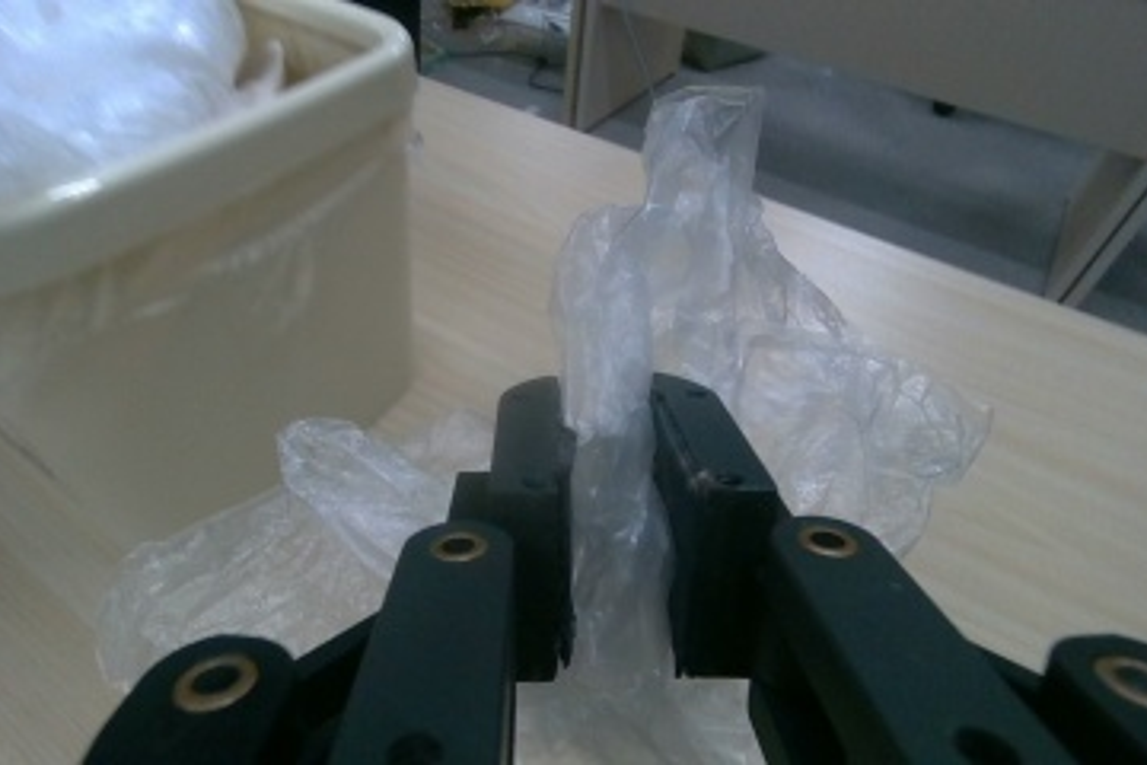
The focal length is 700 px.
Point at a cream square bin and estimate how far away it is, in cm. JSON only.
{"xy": [240, 231], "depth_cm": 18.6}
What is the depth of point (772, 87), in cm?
207.0
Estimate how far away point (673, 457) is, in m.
0.085
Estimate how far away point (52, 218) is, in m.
0.146
